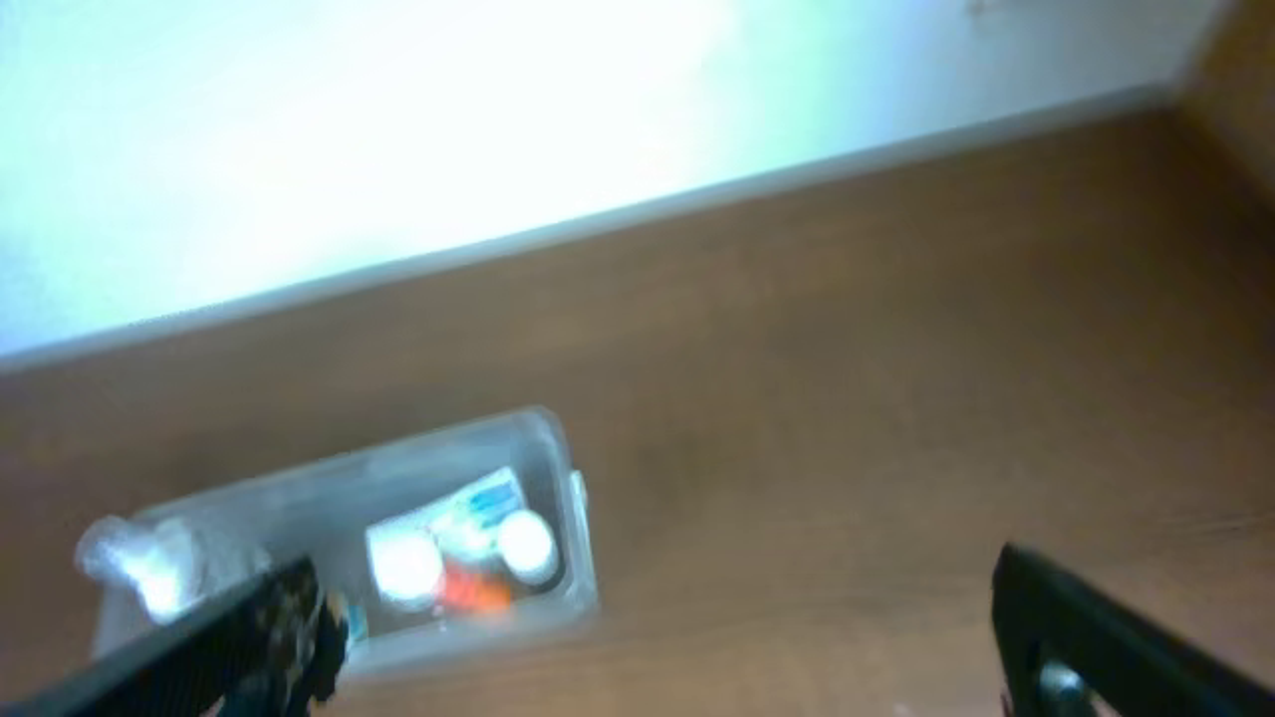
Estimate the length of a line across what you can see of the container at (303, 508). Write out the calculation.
True size ≈ 16.6 cm
Opposite edges: (347, 455), (401, 670)
Apparent size = √((401 − 347)² + (670 − 455)²) = 222 px
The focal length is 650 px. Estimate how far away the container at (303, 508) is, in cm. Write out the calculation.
Depth = focal length × true size / apparent size = 650 × 16.6 / 222 = 48.6 cm
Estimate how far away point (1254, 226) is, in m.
0.544
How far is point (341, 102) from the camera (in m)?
0.527
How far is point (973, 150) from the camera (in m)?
0.636
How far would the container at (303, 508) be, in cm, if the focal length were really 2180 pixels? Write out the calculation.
Depth = focal length × true size / apparent size = 2180 × 16.6 / 222 = 163.0 cm
